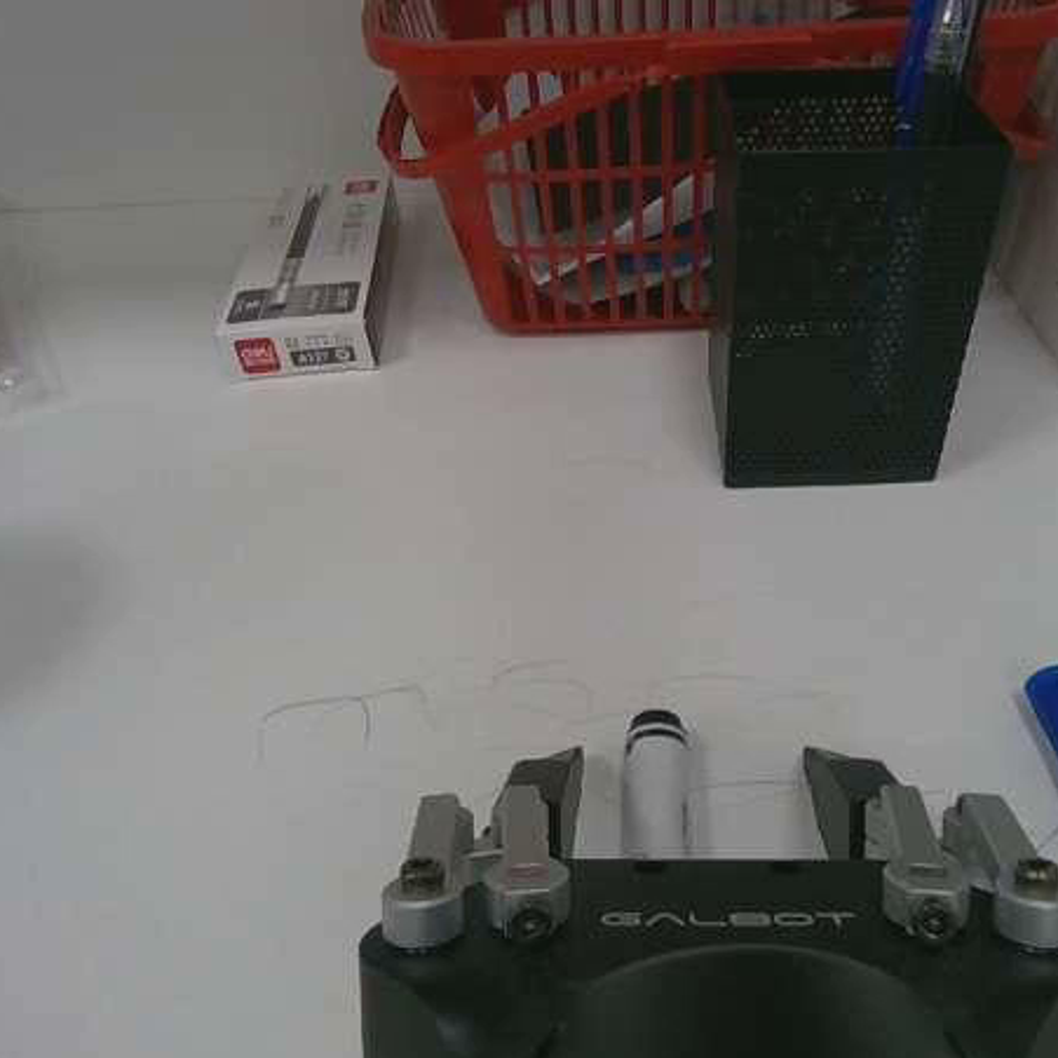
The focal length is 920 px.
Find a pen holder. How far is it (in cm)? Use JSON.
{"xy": [855, 268], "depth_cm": 25.4}
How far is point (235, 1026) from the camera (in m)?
0.19
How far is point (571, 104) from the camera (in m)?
0.30
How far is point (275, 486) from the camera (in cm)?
31.6
